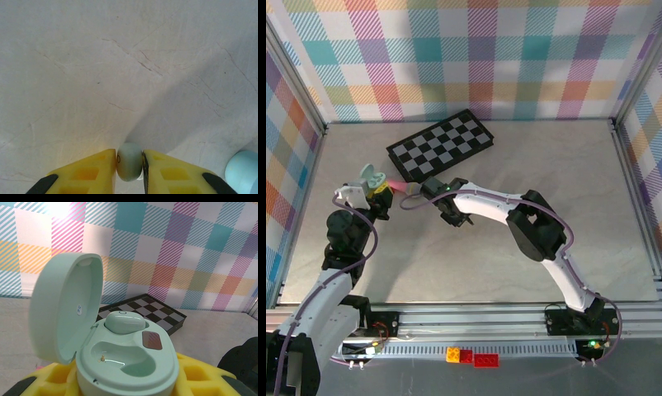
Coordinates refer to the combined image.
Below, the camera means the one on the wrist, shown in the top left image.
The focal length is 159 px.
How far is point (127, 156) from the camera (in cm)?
8.7
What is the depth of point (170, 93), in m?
0.099
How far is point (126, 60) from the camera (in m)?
0.083
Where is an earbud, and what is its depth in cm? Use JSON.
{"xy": [129, 161], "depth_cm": 8.6}
